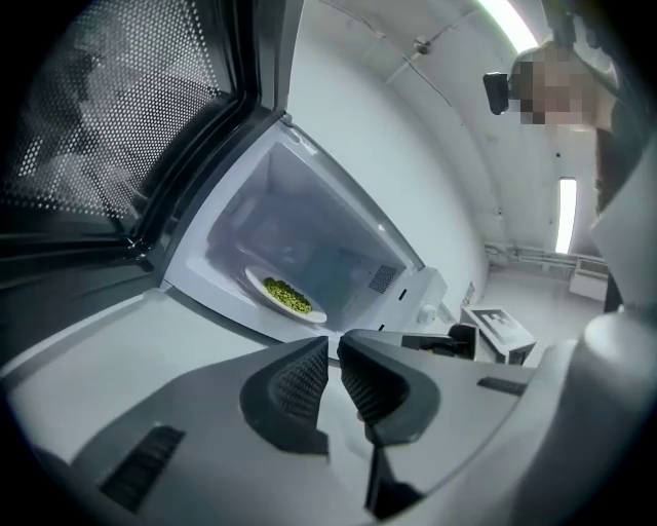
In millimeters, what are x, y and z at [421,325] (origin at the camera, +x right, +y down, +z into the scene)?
(179, 124, 268)

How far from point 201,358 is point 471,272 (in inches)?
129.79

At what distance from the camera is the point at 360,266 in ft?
1.205

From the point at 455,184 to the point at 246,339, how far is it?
2.692 m

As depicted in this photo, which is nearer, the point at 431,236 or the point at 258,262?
the point at 258,262

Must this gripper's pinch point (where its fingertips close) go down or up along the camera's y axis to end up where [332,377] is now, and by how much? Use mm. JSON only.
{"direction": "down", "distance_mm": 131}

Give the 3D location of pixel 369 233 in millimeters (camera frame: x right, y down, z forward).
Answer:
(62, -46, 244)

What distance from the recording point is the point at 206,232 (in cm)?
15.5

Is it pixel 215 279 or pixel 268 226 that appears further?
pixel 268 226

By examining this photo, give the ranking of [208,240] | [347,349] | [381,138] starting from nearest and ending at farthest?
[347,349] < [208,240] < [381,138]

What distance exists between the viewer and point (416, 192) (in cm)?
145.4

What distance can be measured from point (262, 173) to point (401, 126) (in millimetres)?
1950

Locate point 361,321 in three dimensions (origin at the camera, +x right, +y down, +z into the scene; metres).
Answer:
(0.059, 0.111, 0.279)

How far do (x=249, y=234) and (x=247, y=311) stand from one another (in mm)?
288

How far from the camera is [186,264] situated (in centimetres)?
13.4

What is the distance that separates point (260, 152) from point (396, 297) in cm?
30.6

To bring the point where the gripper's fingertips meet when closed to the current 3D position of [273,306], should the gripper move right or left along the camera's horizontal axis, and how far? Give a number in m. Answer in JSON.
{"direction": "left", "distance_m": 0.084}

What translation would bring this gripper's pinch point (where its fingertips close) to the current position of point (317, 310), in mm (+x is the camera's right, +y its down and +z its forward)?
(-31, 33, 158)

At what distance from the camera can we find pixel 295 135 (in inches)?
6.03

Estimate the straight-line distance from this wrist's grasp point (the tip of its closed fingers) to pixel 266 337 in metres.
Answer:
0.152

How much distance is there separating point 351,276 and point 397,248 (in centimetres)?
15.3

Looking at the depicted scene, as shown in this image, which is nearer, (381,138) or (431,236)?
(381,138)

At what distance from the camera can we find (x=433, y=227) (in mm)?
1614

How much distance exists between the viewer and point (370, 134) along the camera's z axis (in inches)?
46.90

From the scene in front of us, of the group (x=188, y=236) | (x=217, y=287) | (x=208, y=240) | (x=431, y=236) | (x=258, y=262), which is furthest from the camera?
(x=431, y=236)

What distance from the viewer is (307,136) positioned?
158 mm

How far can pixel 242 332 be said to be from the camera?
18.4cm
